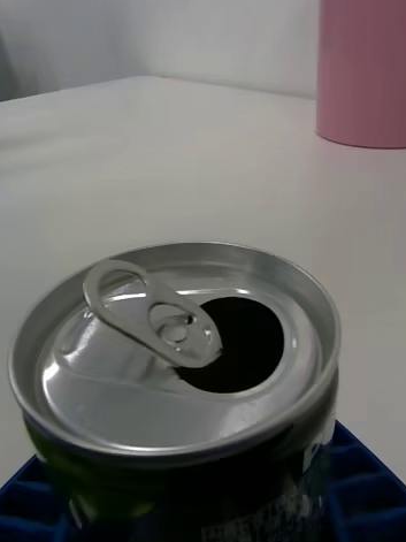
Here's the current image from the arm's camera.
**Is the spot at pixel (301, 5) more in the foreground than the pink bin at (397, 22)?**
no

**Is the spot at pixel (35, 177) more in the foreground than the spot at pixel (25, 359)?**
no

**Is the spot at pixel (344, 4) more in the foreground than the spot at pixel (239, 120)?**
yes

